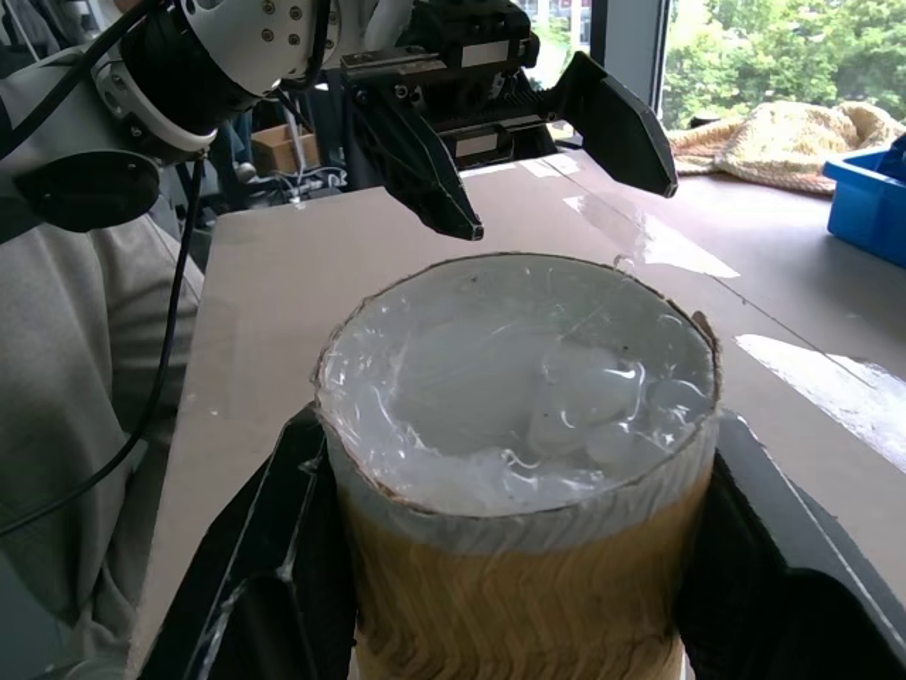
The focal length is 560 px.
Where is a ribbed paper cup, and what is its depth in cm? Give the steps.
Pixel: (555, 594)
Edges: (334, 466), (711, 466)
Apparent size = 711 - 334 = 377 px
True size: about 4.3 cm
Distance = focal length * true size / apparent size = 560 * 4.3 / 377 = 6.4 cm
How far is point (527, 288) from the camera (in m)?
0.080
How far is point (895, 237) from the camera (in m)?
0.401
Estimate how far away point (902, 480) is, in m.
0.249
